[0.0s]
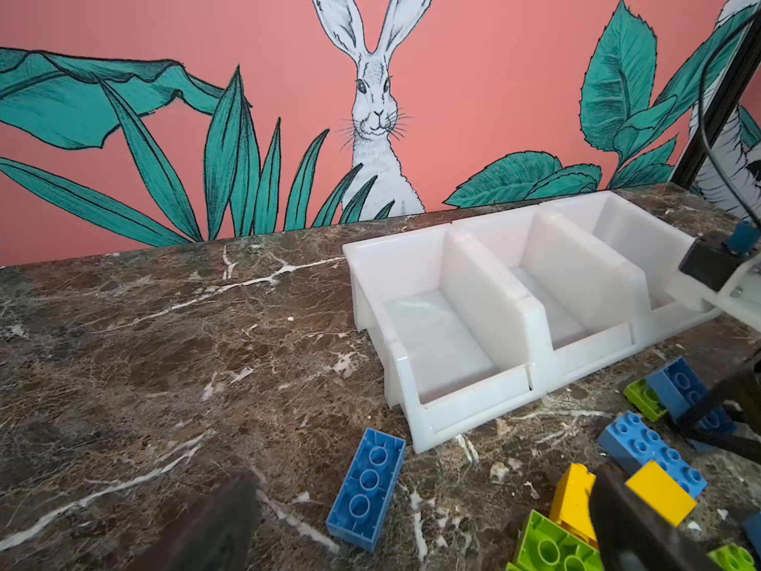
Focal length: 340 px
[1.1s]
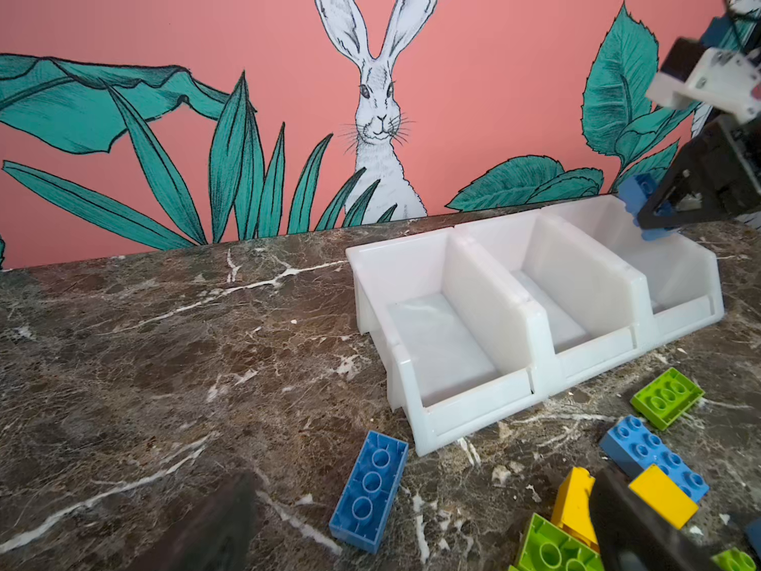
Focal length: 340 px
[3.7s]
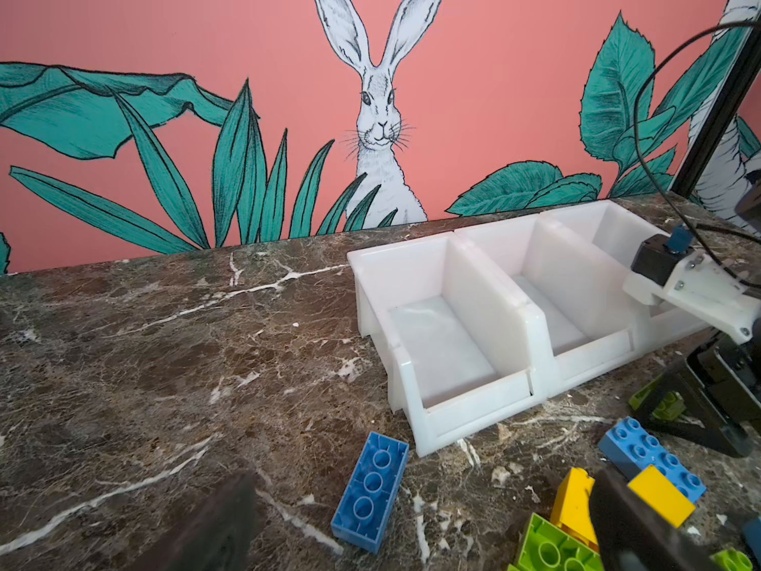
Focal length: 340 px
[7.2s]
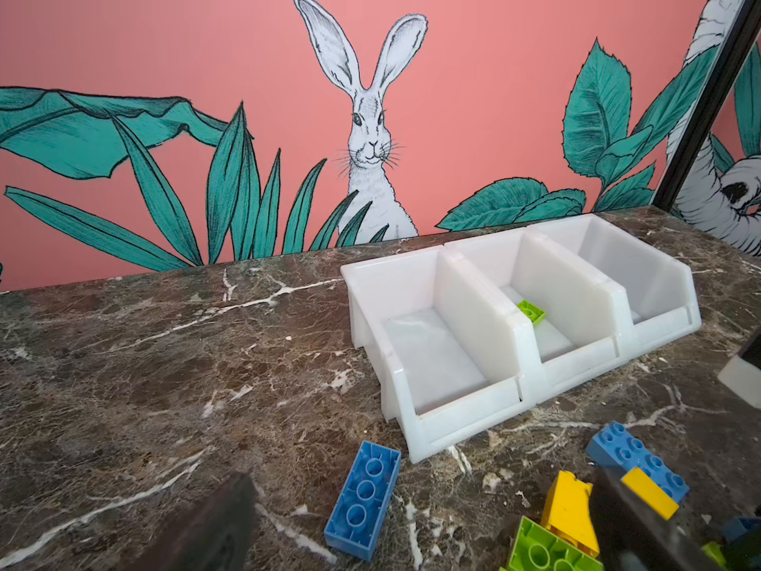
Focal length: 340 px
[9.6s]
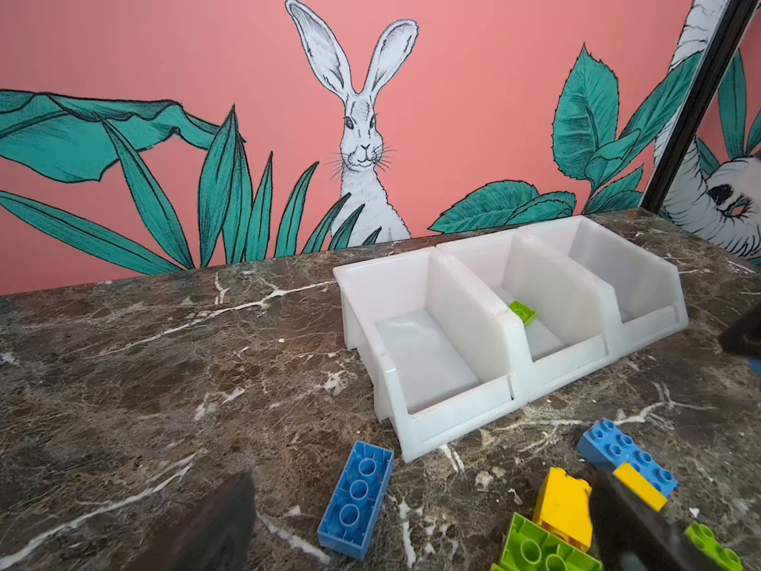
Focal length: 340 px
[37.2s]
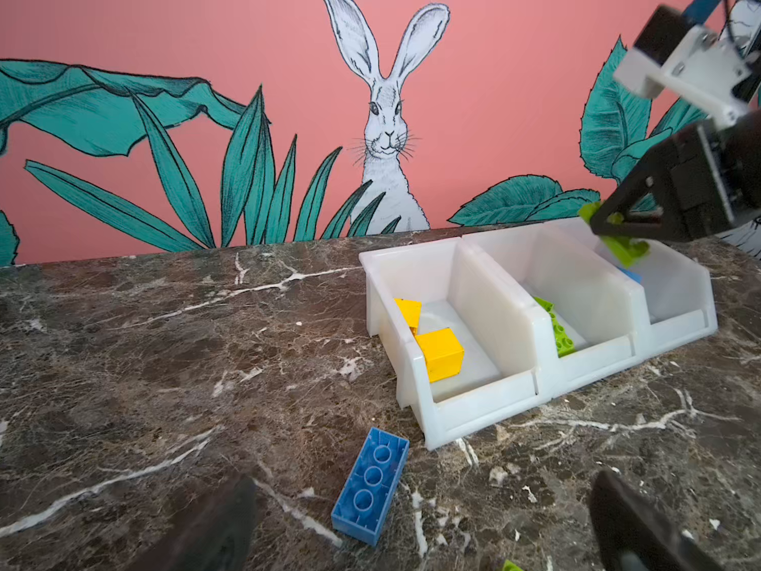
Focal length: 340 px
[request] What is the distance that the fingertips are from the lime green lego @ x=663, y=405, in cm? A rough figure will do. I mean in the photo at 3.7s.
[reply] 28 centimeters.
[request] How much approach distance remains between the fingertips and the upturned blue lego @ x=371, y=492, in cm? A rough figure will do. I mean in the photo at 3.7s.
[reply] 9 centimeters.
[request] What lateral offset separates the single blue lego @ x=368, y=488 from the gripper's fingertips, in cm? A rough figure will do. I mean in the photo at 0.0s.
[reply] 3 centimeters to the left.
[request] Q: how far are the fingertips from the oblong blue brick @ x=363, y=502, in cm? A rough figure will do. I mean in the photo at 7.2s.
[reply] 17 centimeters.
